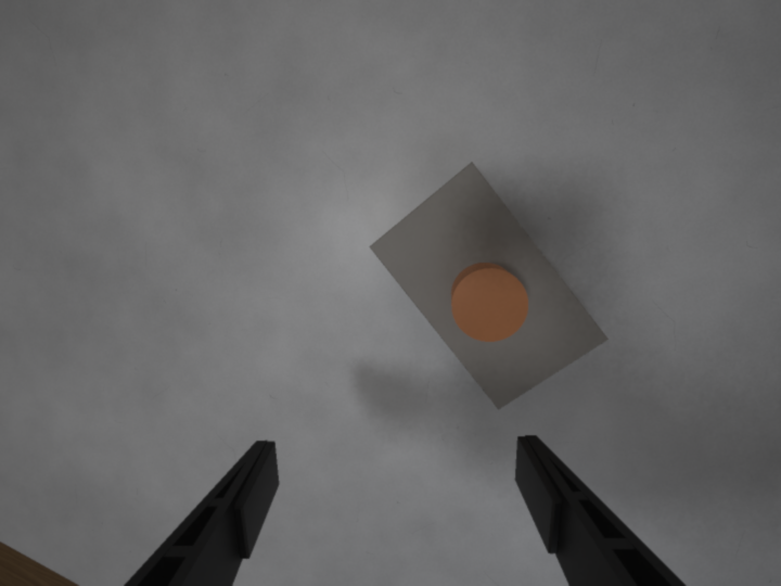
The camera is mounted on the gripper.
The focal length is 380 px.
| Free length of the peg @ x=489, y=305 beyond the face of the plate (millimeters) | 22mm |
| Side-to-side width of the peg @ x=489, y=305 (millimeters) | 26mm |
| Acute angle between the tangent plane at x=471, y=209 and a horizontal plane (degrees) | 0° |
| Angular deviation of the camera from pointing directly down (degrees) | 13° |
